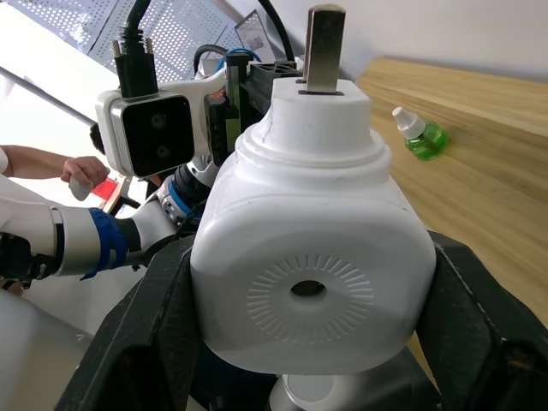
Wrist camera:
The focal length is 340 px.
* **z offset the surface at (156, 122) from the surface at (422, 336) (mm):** 102
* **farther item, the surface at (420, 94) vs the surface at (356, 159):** surface at (420, 94)
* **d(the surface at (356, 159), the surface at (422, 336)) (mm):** 49
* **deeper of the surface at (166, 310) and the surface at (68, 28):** surface at (68, 28)
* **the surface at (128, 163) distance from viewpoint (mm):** 183
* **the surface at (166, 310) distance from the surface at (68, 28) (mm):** 1411
